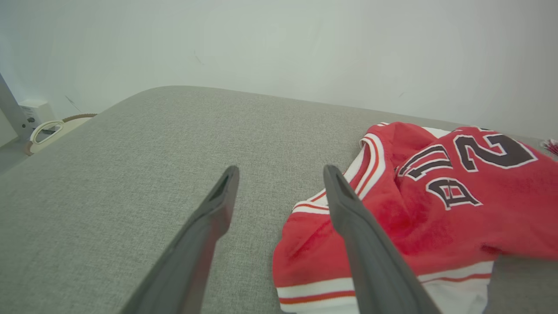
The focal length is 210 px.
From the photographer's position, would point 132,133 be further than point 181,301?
Yes

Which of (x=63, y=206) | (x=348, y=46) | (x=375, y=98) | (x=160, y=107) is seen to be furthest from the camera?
(x=375, y=98)

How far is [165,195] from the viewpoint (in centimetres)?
19.1

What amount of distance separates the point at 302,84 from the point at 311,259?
0.505 m

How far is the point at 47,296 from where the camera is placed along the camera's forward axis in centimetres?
12.6

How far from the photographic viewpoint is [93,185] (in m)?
0.196

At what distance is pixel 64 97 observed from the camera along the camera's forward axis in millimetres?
651

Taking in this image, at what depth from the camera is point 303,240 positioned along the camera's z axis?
148 millimetres

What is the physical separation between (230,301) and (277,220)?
6.6 centimetres

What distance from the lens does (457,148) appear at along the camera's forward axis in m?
0.195

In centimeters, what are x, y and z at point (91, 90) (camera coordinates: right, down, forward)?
(-56.5, -18.1, 63.0)

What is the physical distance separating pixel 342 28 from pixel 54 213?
1.917 feet

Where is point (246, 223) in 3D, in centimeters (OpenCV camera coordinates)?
(-2.6, 6.0, 17.6)

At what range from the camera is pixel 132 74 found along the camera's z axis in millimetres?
595

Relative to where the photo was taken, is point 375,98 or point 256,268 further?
point 375,98

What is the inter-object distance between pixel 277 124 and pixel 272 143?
5.2cm

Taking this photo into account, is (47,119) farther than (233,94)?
Yes

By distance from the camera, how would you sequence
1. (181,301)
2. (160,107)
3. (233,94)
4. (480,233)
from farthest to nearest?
1. (233,94)
2. (160,107)
3. (480,233)
4. (181,301)

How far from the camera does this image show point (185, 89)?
0.415 meters

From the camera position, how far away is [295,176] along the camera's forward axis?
221mm

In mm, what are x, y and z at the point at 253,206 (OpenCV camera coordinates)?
(-21, 50, 188)

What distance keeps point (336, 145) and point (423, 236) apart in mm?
146

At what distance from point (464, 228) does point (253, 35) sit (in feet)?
1.772
